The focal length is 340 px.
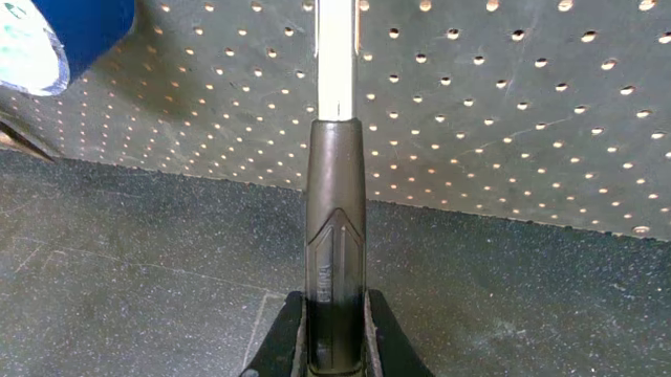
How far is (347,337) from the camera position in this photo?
0.292 feet

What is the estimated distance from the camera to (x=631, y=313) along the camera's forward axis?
219 mm

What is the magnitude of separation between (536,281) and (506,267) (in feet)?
0.07

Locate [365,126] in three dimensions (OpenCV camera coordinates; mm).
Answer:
(20, -40, 212)

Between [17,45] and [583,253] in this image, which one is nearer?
[17,45]

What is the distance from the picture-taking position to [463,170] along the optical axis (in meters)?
0.23

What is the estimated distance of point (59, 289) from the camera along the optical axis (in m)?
0.30

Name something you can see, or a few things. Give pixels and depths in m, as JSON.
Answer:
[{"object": "hammer", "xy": [336, 261], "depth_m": 0.086}, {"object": "pegboard", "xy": [525, 125], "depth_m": 0.179}]

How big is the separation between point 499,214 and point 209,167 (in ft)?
0.81

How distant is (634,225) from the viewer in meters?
0.23

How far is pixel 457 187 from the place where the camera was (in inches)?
9.55

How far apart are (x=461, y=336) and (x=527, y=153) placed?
12.7 centimetres

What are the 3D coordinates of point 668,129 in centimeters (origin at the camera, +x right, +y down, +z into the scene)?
(15.7, -2.9, 16.0)

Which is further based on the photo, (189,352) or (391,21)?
(189,352)

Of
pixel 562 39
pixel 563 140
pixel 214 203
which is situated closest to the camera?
pixel 562 39

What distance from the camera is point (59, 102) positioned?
279 millimetres

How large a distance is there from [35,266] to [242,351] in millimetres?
228

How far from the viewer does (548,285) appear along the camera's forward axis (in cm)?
23.5
